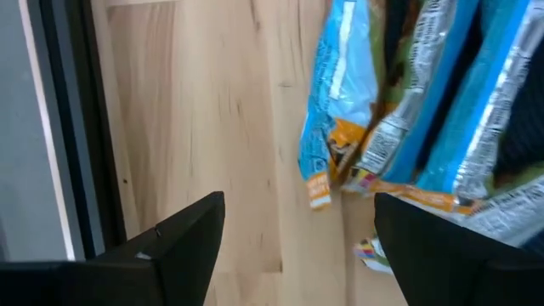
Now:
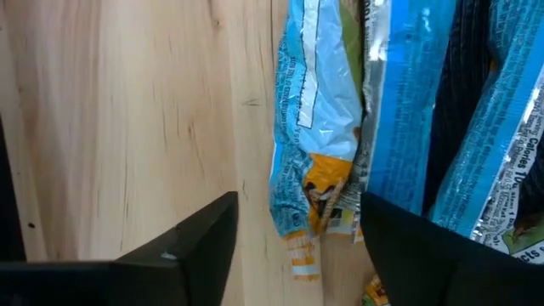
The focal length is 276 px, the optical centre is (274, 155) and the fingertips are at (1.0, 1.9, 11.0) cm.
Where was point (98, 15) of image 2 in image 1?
[172, 25]
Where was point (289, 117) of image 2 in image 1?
[322, 91]
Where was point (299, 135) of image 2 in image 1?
[328, 104]
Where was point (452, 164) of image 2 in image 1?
[444, 124]
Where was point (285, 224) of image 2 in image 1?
[309, 169]
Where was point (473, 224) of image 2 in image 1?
[457, 170]
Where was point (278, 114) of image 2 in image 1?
[313, 88]
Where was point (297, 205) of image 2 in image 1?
[320, 155]
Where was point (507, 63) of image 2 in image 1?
[487, 41]
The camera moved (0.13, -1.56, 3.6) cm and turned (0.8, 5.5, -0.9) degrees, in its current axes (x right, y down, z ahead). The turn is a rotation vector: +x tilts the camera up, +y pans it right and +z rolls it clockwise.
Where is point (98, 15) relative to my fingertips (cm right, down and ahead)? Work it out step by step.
Match in image 1: (172, 25)
Lens distortion: small
Without the rotation = (172, 25) rotated by (-0.8, -5.5, 0.9) degrees = (144, 23)
Disparity in x = 144 - 98 = 46 px
Pixels from centre = 144 - 274 = -130 px
Depth = (focal length * move right - pixels from centre * move ahead) / disparity = (276 * 0.13 - (-130) * 3.6) / 46 = (35.88 - (-468)) / 46 = 503.88 / 46 = 11.0 cm
Right of the camera = (x - centre x) * depth / focal length = (98 - 274) * 11.0 / 276 = -7.0 cm
Down from the camera = (y - centre y) * depth / focal length = (15 - 155) * 11.0 / 276 = -5.6 cm
From the fingertips = (right, down, depth) - fingertips = (-7.0, -5.6, 11.0) - (1.0, 1.9, 11.0) = (-8.0, -7.5, 0.0) cm
If I closed now, would that point be between the fingertips? no
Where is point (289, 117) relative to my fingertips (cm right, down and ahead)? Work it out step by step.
Match in image 1: (322, 91)
Lens distortion: small
Without the rotation = (322, 91) rotated by (-0.8, -5.5, 0.9) degrees = (296, 96)
Disparity in y = 96 - 117 = -21 px
Pixels from centre = 96 - 155 = -59 px
Depth = (focal length * move down - pixels from centre * move ahead) / disparity = (276 * (-1.56) - (-59) * 3.6) / (-21) = (-430.56 - (-212.4)) / (-21) = -218.16 / (-21) = 10.4 cm
Right of the camera = (x - centre x) * depth / focal length = (289 - 274) * 10.4 / 276 = 0.6 cm
Down from the camera = (y - centre y) * depth / focal length = (117 - 155) * 10.4 / 276 = -1.4 cm
From the fingertips = (right, down, depth) - fingertips = (0.6, -1.4, 10.4) - (1.0, 1.9, 11.0) = (-0.4, -3.3, -0.6) cm
If I closed now, would that point be between the fingertips? no
